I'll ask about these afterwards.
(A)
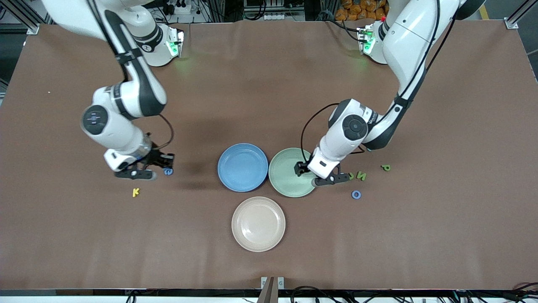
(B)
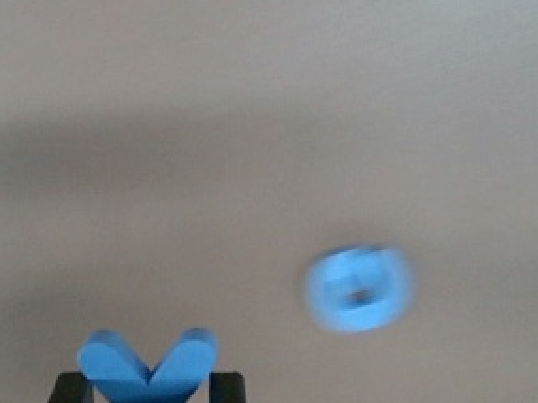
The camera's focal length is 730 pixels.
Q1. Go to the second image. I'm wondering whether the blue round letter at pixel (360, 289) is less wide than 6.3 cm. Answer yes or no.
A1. yes

